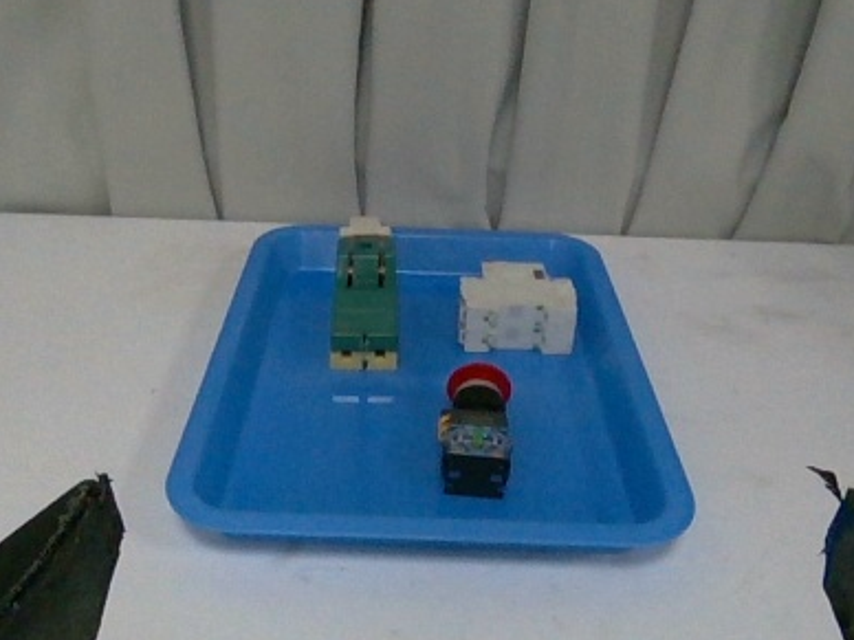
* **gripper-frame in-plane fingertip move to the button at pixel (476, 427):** 4 centimetres right, 22 centimetres down
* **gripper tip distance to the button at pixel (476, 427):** 38 centimetres
